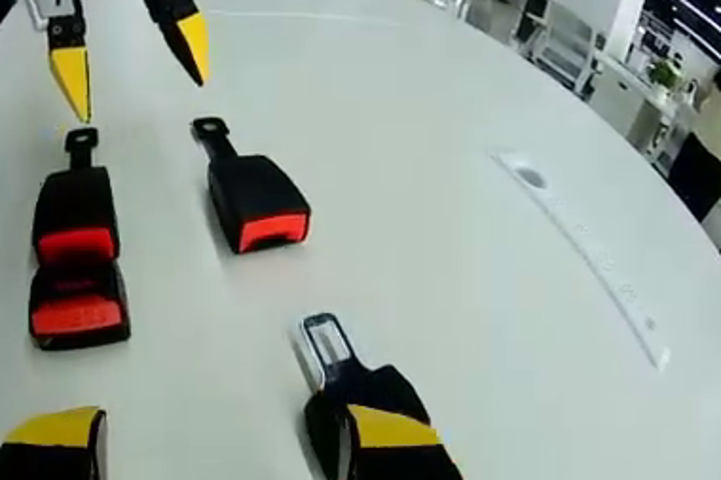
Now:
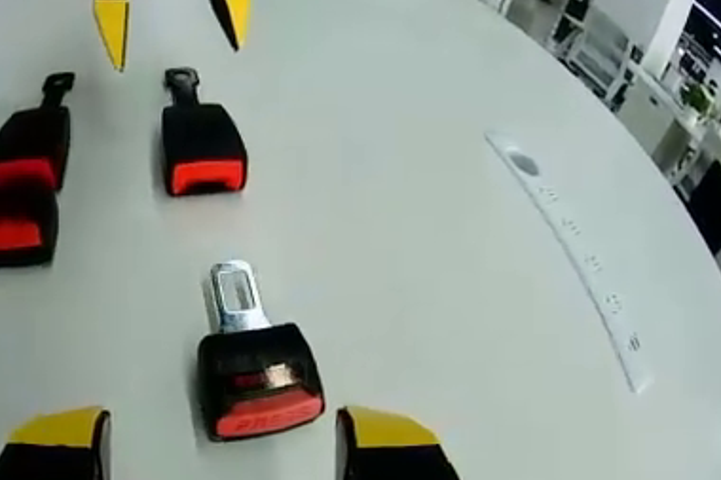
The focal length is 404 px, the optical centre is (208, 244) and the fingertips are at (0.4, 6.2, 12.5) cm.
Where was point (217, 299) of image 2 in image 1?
[314, 355]
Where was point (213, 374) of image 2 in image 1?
[330, 430]
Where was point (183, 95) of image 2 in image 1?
[220, 147]
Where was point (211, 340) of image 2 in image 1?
[319, 397]
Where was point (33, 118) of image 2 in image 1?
[72, 182]
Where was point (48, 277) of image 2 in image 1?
[128, 354]
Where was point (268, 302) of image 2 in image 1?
[360, 349]
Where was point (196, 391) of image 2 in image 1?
[309, 447]
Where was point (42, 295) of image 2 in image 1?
[126, 372]
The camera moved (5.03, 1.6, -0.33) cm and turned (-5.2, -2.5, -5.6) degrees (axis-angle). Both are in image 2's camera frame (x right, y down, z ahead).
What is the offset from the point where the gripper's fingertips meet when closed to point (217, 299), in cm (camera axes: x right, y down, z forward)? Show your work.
Same point in image 1: (314, 355)
Lens distortion: small
With the camera's turn undone = (314, 355) rotated by (5.2, 2.5, 5.6) degrees = (321, 328)
Shift in x = 321 - 217 = 104 px
Pixels from centre = 321 - 208 = 113 px
Depth = (focal length * move right - pixels from centre * move ahead) / shift = (404 * 5.03 - 113 * (-0.33)) / 104 = (2032.12 - (-37.29)) / 104 = 2069.41 / 104 = 19.9 cm
Right of the camera = (x - centre x) * depth / focal length = (217 - 208) * 19.9 / 404 = 0.4 cm
Down from the camera = (y - centre y) * depth / focal length = (299 - 244) * 19.9 / 404 = 2.7 cm
Offset = (right, down, depth) - fingertips = (0.4, 2.7, 19.9) - (0.4, 6.2, 12.5) = (0.0, -3.5, 7.4) cm
Would closing now pinch that exact spot? no
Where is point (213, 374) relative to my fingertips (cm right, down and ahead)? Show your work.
Same point in image 1: (330, 430)
Lens distortion: too large to triangulate
Depth: about 15.9 cm
Right of the camera: about 0.2 cm
Down from the camera: about 5.3 cm
Offset = (right, down, depth) - fingertips = (0.2, 5.3, 15.9) - (0.4, 6.2, 12.5) = (-0.2, -0.9, 3.4) cm
Would closing now pinch that exact spot? no
